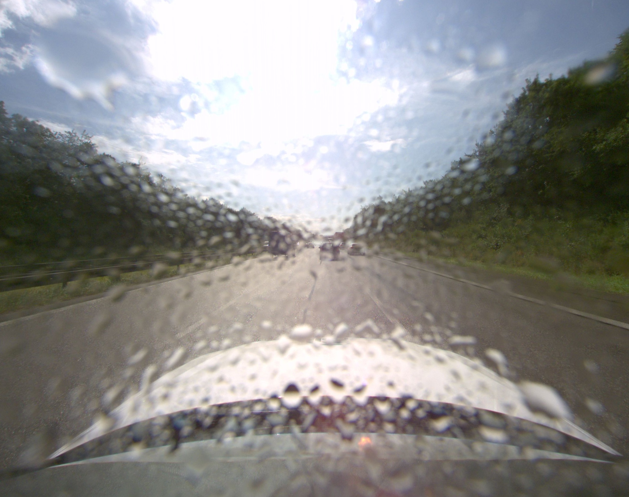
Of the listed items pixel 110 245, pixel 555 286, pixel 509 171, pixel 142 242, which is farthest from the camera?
pixel 142 242

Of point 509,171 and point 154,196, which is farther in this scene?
point 154,196

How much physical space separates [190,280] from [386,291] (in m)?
7.75

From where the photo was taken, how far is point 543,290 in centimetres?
727

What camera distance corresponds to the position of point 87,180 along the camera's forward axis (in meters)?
41.6

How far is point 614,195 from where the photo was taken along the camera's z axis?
13.9 meters

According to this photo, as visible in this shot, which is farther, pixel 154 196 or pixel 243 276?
pixel 154 196

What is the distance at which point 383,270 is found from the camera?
1289 centimetres

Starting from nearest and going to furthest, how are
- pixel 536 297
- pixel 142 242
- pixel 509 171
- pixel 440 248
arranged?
pixel 536 297, pixel 509 171, pixel 440 248, pixel 142 242

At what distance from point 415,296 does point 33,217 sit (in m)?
47.3

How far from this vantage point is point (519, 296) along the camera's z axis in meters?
6.63

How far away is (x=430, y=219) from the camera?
36.5 metres

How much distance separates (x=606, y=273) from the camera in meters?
9.96

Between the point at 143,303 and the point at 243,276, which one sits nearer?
the point at 143,303

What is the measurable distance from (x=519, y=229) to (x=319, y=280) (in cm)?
1653

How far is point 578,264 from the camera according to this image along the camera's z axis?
11276 mm

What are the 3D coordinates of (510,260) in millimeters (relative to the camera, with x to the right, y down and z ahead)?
(12286, 730, 15588)

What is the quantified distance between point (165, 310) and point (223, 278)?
16.4 feet

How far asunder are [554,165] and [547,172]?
4.38ft

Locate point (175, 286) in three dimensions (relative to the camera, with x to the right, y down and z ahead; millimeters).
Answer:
(-4918, 1316, 9348)

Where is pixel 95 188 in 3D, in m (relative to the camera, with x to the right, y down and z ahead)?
(-33.33, -9.05, 40.31)

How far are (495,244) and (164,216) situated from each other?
64872mm

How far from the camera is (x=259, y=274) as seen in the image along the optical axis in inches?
496
